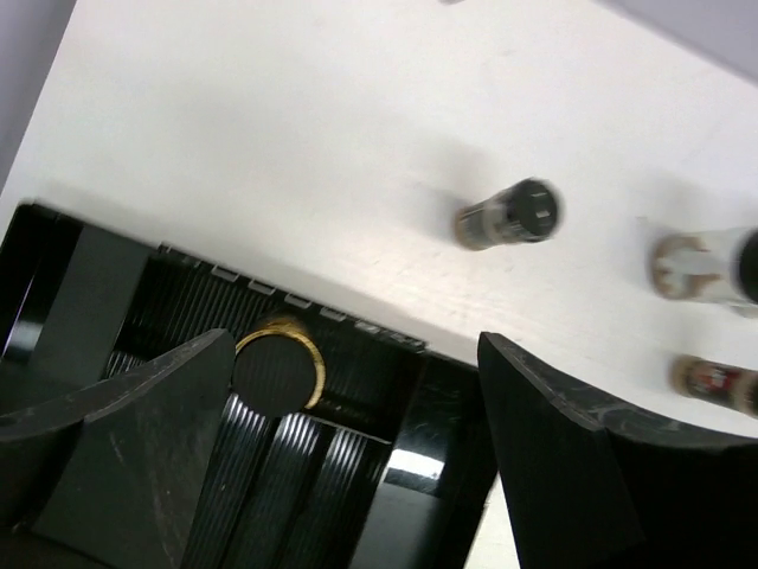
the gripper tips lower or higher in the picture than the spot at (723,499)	higher
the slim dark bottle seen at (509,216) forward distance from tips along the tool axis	14.8 cm
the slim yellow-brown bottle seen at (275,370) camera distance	20.7 cm
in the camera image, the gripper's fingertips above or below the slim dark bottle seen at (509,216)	below
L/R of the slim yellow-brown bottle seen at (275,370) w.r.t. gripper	left
